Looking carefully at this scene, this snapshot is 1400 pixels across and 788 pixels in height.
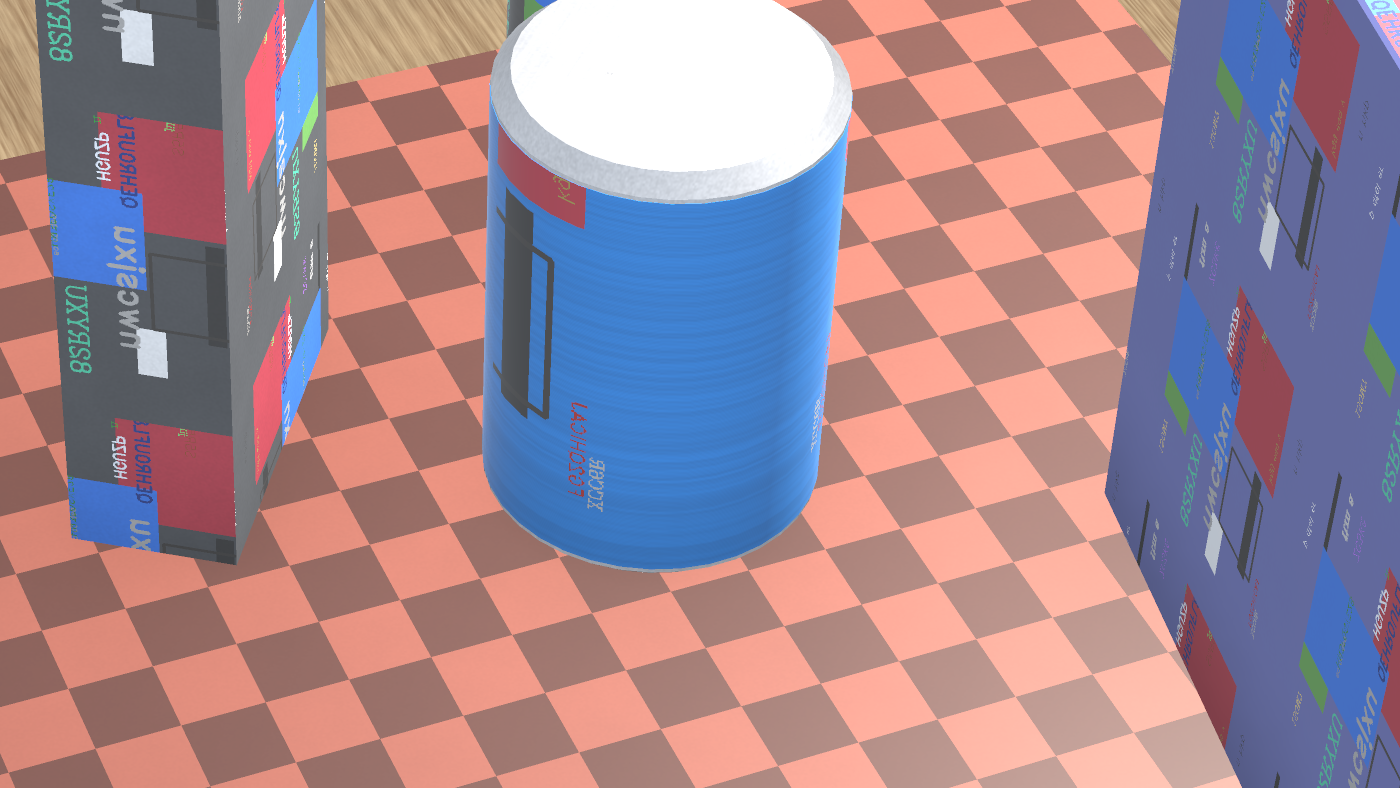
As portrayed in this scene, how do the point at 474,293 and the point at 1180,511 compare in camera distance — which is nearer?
the point at 1180,511

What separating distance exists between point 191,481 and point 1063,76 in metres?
0.272

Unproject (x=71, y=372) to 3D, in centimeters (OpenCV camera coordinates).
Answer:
(-13.0, -0.4, 86.5)

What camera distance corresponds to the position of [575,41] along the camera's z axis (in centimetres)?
85.6

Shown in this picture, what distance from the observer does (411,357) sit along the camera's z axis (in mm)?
947

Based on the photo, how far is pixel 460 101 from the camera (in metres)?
1.019

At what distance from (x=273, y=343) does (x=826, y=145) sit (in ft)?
0.441

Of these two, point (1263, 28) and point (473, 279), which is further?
point (473, 279)

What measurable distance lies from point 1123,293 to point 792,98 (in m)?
0.158

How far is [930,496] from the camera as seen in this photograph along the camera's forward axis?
0.921 m

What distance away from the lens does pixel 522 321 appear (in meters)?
0.864

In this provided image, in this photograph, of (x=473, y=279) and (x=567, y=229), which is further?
(x=473, y=279)

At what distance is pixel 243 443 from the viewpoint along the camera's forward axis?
88.0cm

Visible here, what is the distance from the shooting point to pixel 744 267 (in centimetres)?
84.1

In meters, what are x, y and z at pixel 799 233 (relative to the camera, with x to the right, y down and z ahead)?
(0.020, -0.032, 0.846)

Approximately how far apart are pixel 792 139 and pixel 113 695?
0.596 feet

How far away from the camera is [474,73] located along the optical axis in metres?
1.028
